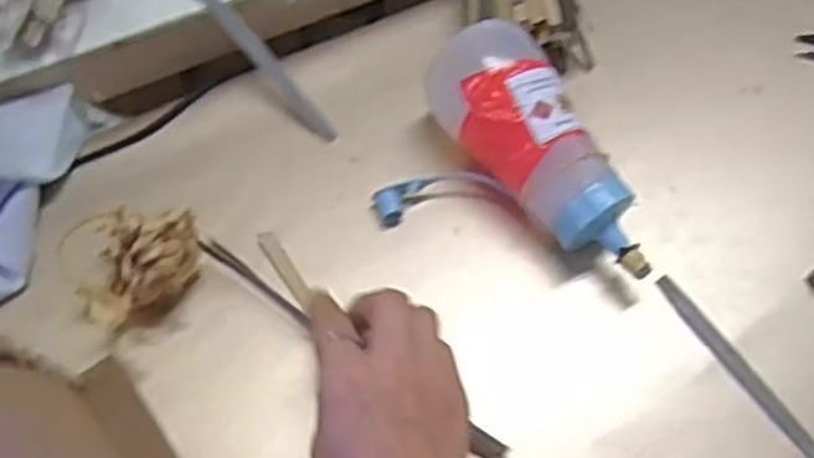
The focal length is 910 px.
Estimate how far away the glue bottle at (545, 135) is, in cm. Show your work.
Edge pixels: (452, 37), (644, 278)
Actual size ≈ 16.5 cm
Size in the image = sqrt((644 - 452)^2 + (278 - 37)^2) = 308 px
Distance from the camera = focal length * actual size / size in the image = 910 * 16.5 / 308 = 48.8 cm
